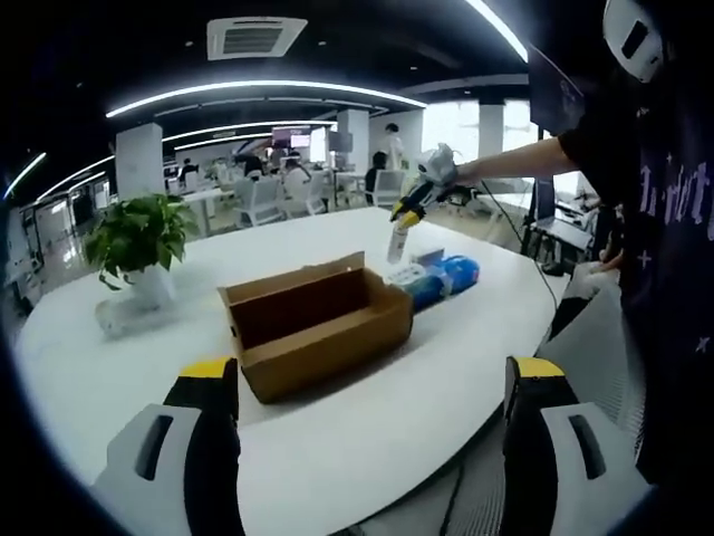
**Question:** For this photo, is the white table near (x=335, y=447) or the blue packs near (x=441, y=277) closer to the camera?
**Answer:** The white table is nearer.

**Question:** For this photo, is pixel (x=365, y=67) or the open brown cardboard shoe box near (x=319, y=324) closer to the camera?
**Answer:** The open brown cardboard shoe box near (x=319, y=324) is nearer.

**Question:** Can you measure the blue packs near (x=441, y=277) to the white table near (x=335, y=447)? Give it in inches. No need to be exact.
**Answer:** Somewhere around 17 in.

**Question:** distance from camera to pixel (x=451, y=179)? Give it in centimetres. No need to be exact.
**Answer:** It's 45 cm away.

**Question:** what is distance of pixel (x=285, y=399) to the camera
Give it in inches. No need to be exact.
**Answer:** It's about 12 in away.

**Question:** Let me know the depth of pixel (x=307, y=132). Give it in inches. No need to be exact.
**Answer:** Pixel (x=307, y=132) sits about 127 in away.

